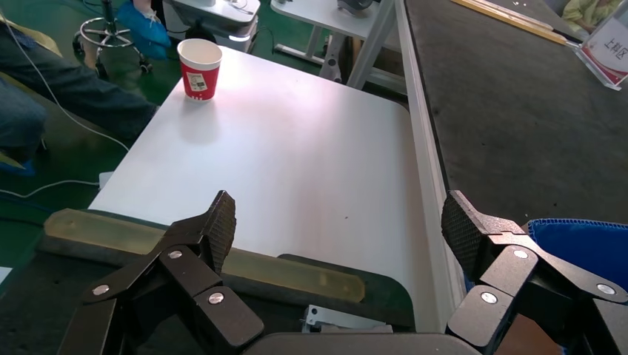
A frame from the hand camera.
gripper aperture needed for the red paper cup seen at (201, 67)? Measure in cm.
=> 7.5
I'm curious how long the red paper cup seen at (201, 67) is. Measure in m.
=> 0.128
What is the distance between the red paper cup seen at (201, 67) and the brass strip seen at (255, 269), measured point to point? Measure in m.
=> 0.422
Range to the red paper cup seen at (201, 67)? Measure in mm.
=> 641
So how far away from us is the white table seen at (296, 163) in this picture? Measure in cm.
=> 68.9
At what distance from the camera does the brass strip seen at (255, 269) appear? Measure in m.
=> 0.459
